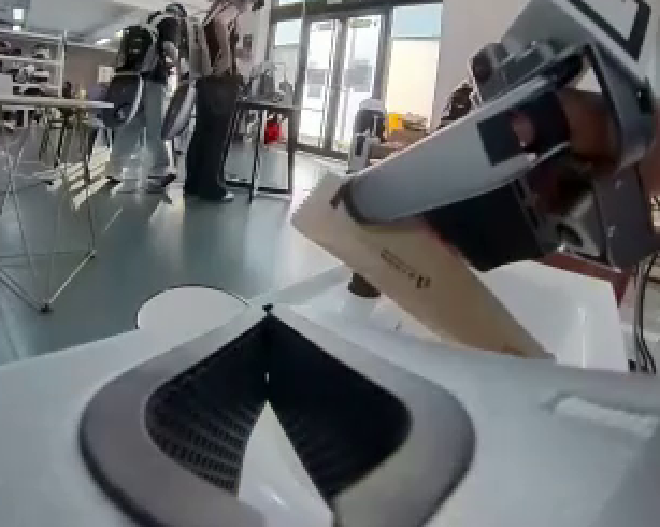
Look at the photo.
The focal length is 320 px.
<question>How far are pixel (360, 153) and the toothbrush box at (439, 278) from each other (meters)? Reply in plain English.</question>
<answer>The distance of pixel (360, 153) from the toothbrush box at (439, 278) is about 3.80 m.</answer>
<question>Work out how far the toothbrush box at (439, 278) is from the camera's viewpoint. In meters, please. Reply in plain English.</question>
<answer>The toothbrush box at (439, 278) appears at a camera distance of 0.16 m.</answer>
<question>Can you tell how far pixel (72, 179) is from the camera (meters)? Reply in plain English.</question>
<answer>In this image, the depth of pixel (72, 179) is roughly 1.93 m.</answer>
